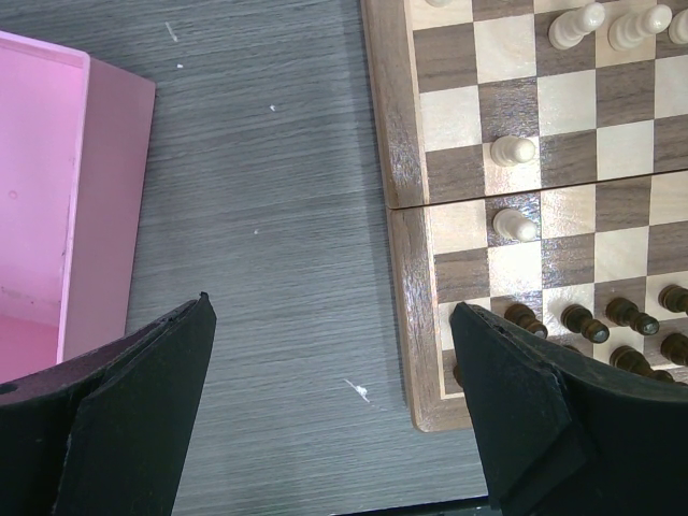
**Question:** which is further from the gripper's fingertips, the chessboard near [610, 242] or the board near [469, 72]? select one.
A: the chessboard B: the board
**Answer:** A

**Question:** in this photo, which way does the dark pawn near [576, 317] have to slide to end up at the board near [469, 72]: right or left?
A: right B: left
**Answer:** B

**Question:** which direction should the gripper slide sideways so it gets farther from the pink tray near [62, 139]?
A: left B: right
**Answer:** B

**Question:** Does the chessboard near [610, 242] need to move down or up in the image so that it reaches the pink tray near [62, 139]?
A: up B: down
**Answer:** A

